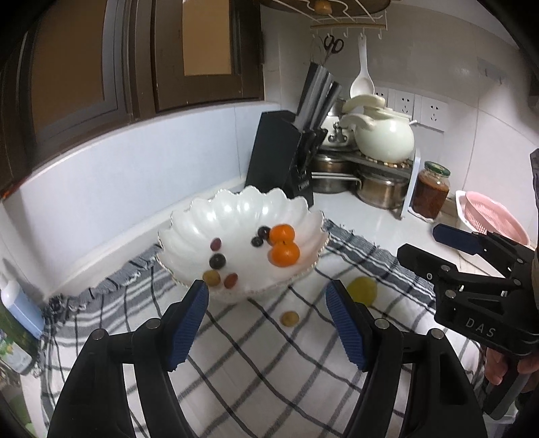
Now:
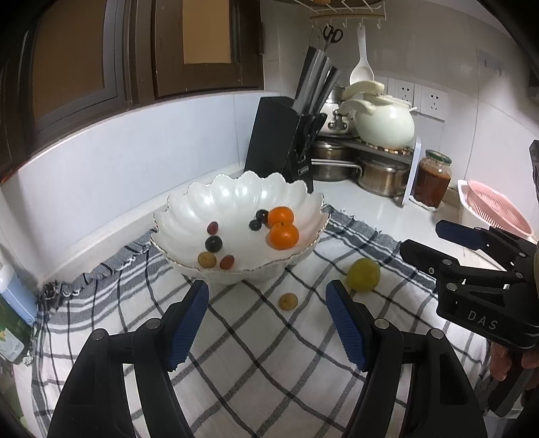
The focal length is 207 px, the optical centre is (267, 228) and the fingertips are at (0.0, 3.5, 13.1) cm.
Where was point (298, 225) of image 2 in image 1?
[299, 242]
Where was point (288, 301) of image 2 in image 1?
[289, 319]
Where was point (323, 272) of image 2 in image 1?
[323, 288]
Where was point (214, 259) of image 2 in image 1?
[218, 277]
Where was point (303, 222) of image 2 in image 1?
[304, 240]
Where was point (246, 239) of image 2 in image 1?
[248, 256]
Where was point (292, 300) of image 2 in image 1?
[293, 317]
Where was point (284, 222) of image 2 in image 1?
[286, 240]
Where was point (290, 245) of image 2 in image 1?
[291, 262]
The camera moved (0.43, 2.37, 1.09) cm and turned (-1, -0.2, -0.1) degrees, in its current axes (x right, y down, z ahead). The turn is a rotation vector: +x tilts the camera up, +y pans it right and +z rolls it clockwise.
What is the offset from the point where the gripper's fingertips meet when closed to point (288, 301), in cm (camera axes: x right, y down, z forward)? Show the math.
Same point in image 1: (289, 319)
Lens distortion: too large to triangulate
Depth by eye ≈ 24.1 cm
Right of the camera ≈ 2.6 cm
Down from the camera ≈ 8.9 cm
Offset = (right, down, depth) − fingertips = (2.6, 8.9, 24.1) − (0.0, 3.5, 13.1) = (2.6, 5.4, 11.0) cm
Between the fingers? no
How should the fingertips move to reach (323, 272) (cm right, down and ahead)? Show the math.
Same point in image 1: (323, 288)
Lens distortion: too large to triangulate
Depth by eye ≈ 29.1 cm
Right of the camera ≈ 8.3 cm
Down from the camera ≈ 6.3 cm
Offset = (right, down, depth) − fingertips = (8.3, 6.3, 29.1) − (0.0, 3.5, 13.1) = (8.3, 2.8, 16.0) cm
Between the fingers? no
